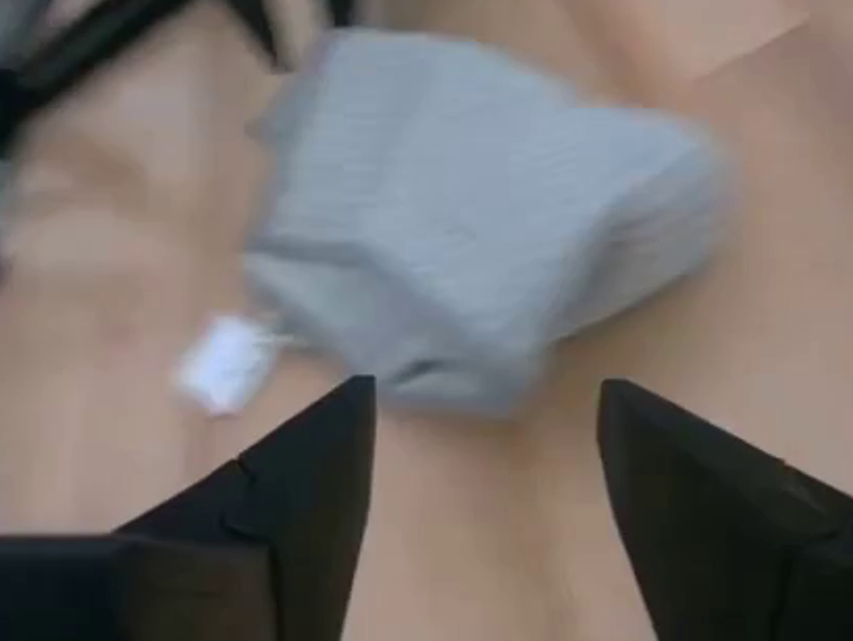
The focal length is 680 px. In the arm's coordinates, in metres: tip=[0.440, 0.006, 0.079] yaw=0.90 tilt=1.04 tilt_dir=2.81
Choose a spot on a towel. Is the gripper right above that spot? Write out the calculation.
Towel: at (473, 221)
Spot straight below the gripper: (653, 524)
Offset right in the image ≈ -0.023 m
Offset up in the image ≈ 0.075 m
Image right, in the arm's axes = (cos(yaw), sin(yaw)) = (cos(0.90), sin(0.90)) = (0.622, 0.783)
Image up, in the arm's axes = (-sin(yaw), cos(yaw)) = (-0.783, 0.622)
Move = offset right × image right + offset up × image up = -0.023 × (0.622, 0.783) + 0.075 × (-0.783, 0.622) = (-0.073, 0.029) m
Goal = tip + move = (0.440, 0.006) + (-0.073, 0.029) = (0.367, 0.035) m
Distance to move = √((-0.073)² + 0.029²) = 0.079 m
Lined up (within 0.02 m)? 0.079 ≥ 0.02, so no
